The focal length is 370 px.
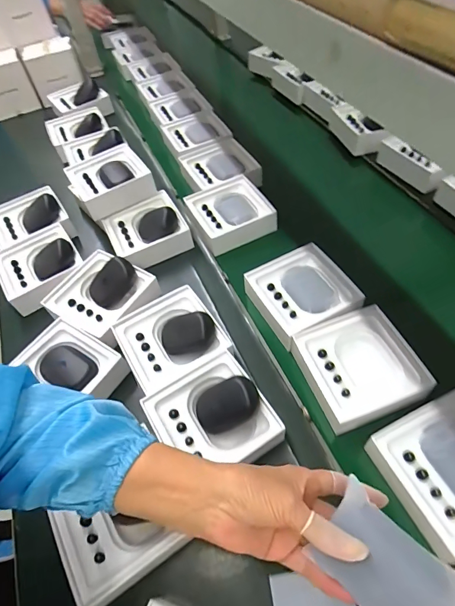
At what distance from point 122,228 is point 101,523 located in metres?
0.488

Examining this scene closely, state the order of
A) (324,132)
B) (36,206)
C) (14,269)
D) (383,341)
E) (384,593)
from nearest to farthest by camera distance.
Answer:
(384,593) → (383,341) → (14,269) → (36,206) → (324,132)

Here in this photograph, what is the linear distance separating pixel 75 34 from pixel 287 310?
4.276 feet

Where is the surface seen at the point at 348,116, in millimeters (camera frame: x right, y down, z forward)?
(274, -423, 843)

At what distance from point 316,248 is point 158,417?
383 mm

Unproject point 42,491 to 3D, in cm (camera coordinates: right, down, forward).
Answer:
(-14.6, 14.9, 29.3)

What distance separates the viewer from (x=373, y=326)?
52.8cm

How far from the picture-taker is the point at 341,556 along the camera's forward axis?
26.0cm

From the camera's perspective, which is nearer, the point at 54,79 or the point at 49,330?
the point at 49,330

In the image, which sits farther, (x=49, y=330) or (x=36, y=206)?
(x=36, y=206)

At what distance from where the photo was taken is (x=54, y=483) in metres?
0.288

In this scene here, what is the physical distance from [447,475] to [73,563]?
414 mm

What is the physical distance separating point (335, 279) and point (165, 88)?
2.655ft

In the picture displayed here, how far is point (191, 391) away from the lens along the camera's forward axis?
497mm

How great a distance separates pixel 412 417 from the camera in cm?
44.3

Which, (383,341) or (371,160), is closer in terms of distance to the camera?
(383,341)

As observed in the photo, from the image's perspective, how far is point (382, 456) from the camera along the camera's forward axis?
1.400ft

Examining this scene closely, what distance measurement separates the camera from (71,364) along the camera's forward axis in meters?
0.542

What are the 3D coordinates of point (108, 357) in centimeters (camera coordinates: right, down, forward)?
(-17.4, 7.9, 54.1)

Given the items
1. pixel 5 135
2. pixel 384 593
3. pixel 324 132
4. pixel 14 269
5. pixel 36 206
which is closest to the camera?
pixel 384 593

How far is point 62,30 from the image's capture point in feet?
4.318

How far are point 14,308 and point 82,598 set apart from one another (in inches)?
17.37

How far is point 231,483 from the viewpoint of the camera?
0.281 meters
